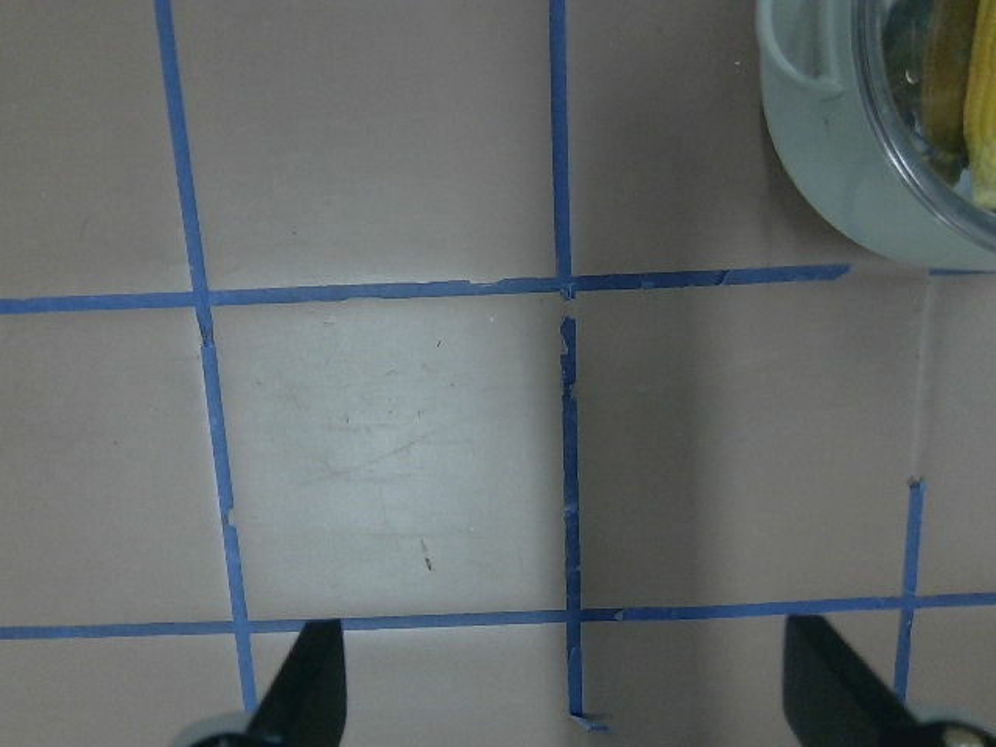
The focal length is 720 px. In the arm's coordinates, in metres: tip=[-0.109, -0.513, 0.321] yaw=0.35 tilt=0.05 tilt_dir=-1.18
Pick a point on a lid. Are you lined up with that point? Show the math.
Lid: pixel (925, 53)
Going straight down, the gripper lands at: (523, 384)
Offset right in the picture ~ 0.221 m
Offset up in the picture ~ 0.188 m
Picture right, in the arm's axes = (cos(yaw), sin(yaw)) = (cos(0.35), sin(0.35)) = (0.939, 0.343)
Picture up, in the arm's axes = (-sin(yaw), cos(yaw)) = (-0.343, 0.939)
Move = offset right * picture right + offset up * picture up = 0.221 * (0.939, 0.343) + 0.188 * (-0.343, 0.939) = (0.143, 0.252) m
Target = tip + move = (-0.109, -0.513) + (0.143, 0.252) = (0.034, -0.261) m
Distance to move = sqrt(0.143**2 + 0.252**2) = 0.290 m
Lined up (within 0.02 m)? 0.290 >= 0.02, so no
